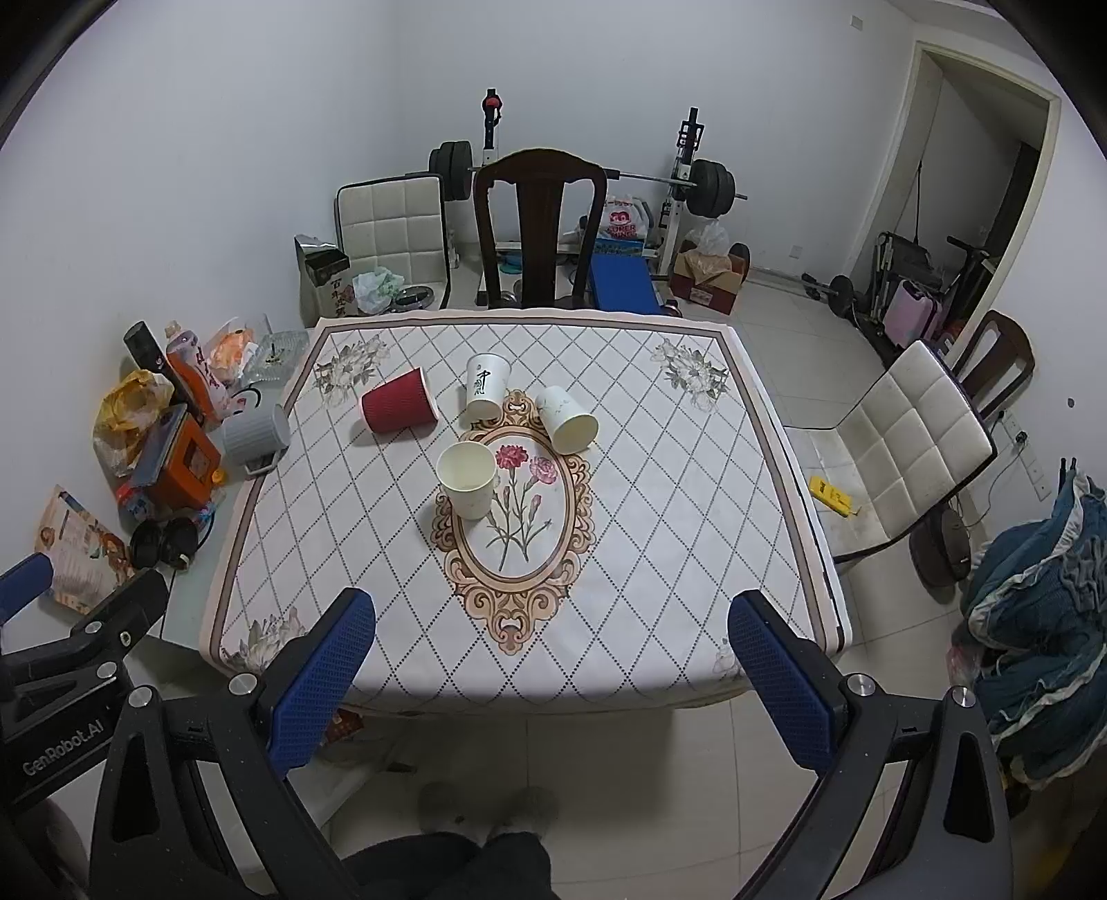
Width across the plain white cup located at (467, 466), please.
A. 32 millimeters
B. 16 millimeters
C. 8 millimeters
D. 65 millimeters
D

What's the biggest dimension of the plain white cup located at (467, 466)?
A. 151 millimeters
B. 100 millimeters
B

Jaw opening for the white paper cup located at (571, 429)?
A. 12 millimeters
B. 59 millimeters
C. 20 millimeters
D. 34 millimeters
B

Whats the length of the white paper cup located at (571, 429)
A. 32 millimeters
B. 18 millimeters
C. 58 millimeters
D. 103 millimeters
D

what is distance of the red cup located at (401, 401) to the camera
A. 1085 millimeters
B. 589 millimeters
B

